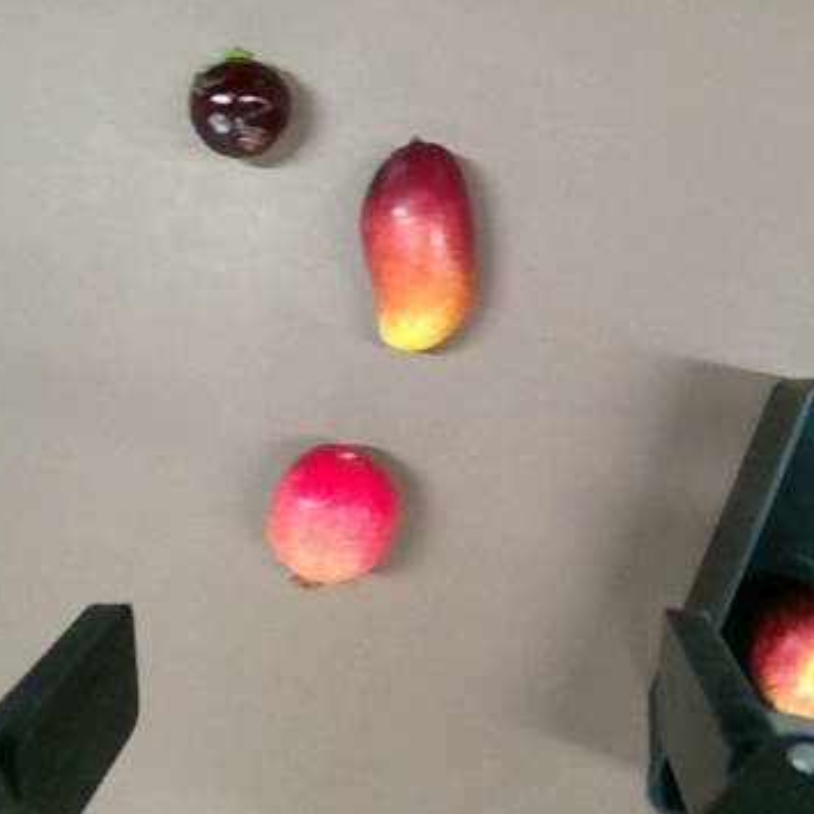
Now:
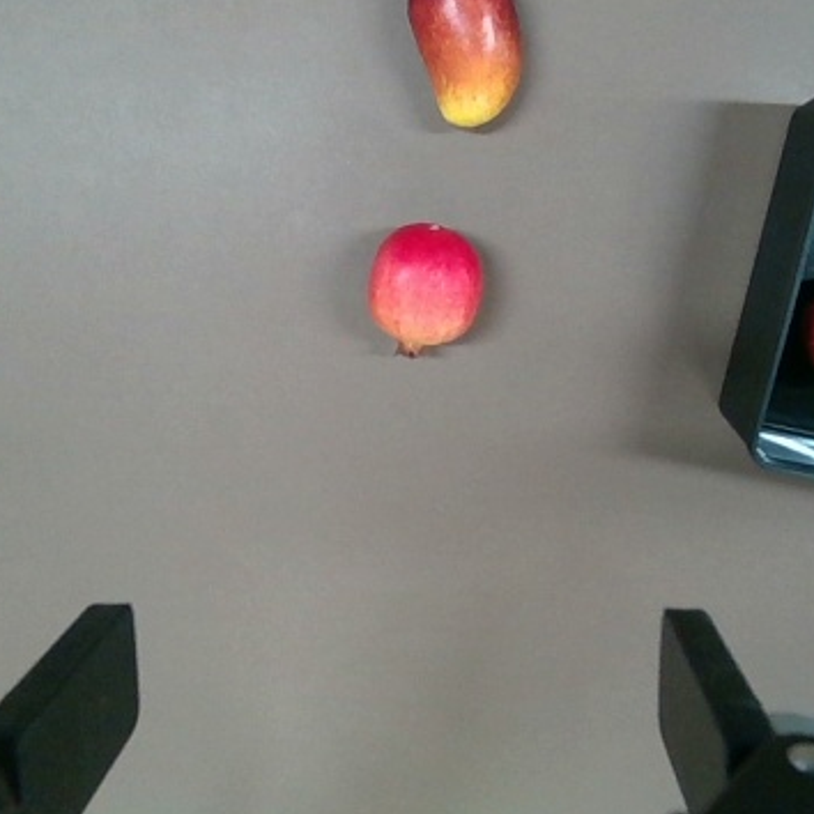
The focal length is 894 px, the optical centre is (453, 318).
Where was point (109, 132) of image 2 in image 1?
[51, 290]
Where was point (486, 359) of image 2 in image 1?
[397, 595]
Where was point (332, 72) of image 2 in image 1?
[282, 264]
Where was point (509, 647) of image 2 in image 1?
out of view
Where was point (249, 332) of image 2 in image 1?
[155, 519]
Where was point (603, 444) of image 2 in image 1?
[512, 714]
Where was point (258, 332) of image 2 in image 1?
[164, 521]
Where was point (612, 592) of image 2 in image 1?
out of view
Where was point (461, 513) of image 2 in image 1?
[345, 758]
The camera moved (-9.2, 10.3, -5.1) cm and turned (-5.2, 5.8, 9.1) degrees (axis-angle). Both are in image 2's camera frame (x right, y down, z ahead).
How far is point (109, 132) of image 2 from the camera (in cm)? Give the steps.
Match in image 1: (51, 290)
Lens distortion: small
With the camera's turn undone = (51, 290) rotated by (5.2, -5.8, -9.1) degrees = (-71, 280)
Parallax in x = -71 − 109 = -180 px
Pixels from centre = -71 − 453 = -524 px
Depth = (focal length × move right − pixels from centre × move ahead) ÷ parallax = (894 × (-9.2) − (-524) × (-5.1)) ÷ (-180) = (-8224.8 − 2672.4) ÷ (-180) = -10897.2 ÷ (-180) = 60.5 cm
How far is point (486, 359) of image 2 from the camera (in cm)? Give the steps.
Match in image 1: (397, 595)
Lens distortion: small
With the camera's turn undone = (397, 595) rotated by (5.2, -5.8, -9.1) degrees = (346, 523)
Parallax in y = 523 − 359 = 164 px
Pixels from centre = 523 − 318 = 205 px
Depth = (focal length × move down − pixels from centre × move ahead) ÷ parallax = (894 × 10.3 − 205 × (-5.1)) ÷ 164 = (9208.2 − (-1045.5)) ÷ 164 = 10253.7 ÷ 164 = 62.5 cm
